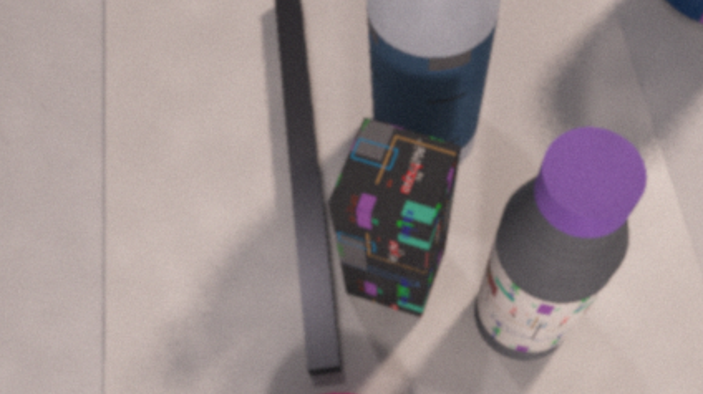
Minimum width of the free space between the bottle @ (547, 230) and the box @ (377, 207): 0.020 meters
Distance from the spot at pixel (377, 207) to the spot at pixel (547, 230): 0.058 meters
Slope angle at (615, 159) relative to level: 0 degrees
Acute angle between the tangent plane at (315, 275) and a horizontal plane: 0 degrees
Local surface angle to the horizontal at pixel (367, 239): 90 degrees
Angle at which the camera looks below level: 63 degrees
